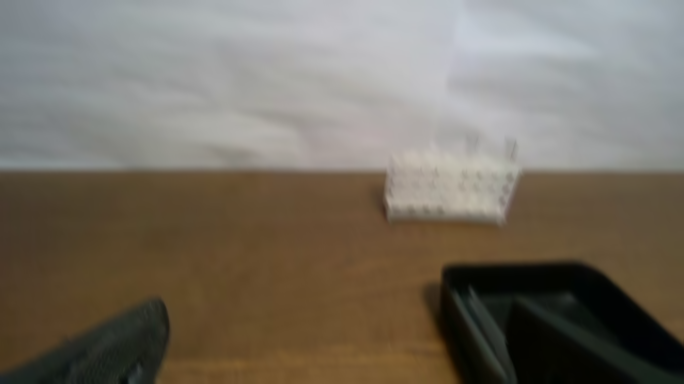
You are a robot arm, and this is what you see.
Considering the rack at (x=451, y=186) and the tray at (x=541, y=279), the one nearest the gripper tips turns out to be the tray.
